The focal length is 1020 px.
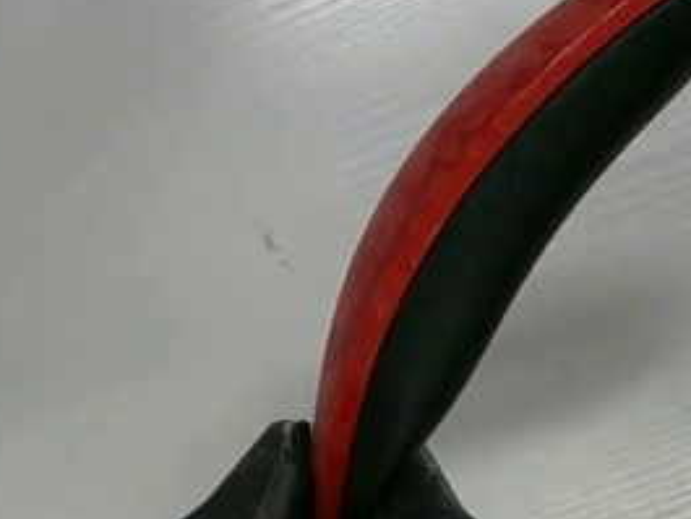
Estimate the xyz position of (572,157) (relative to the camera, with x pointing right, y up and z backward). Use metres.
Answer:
(0.025, 0.011, -0.111)

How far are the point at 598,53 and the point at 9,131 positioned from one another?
219 millimetres

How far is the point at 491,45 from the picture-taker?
29.5cm

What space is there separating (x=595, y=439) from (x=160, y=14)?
0.174 meters

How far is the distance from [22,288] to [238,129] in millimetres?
76

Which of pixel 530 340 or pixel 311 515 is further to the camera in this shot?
pixel 530 340

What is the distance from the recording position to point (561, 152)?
0.361 feet

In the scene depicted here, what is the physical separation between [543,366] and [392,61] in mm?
98

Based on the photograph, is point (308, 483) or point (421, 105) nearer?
point (308, 483)

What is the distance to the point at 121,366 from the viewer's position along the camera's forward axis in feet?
0.958

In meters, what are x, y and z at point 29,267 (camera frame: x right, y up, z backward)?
(-0.089, -0.003, -0.291)

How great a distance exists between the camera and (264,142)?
0.962ft

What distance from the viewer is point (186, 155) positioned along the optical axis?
0.293 meters

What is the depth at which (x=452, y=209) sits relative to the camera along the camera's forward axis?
110mm

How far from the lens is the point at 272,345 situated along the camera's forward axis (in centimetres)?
29.3

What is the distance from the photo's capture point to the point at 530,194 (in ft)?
0.362

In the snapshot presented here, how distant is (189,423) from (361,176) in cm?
8.6

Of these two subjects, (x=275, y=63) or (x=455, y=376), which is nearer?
(x=455, y=376)

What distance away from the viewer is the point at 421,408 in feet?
0.366

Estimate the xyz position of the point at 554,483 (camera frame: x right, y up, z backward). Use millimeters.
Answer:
(62, -66, -295)
